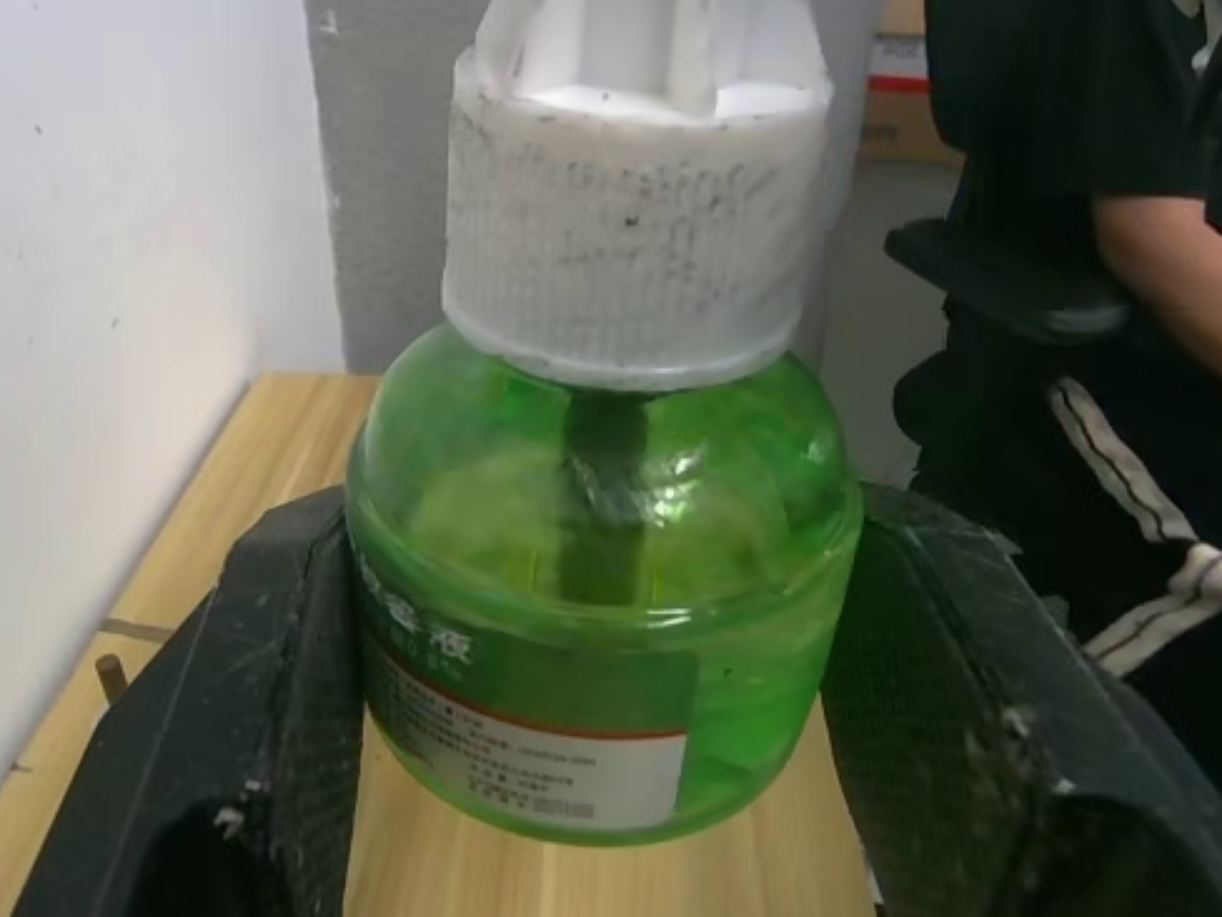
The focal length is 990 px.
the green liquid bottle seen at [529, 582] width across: 3.6 cm.
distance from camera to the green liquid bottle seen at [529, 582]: 6.7 cm.
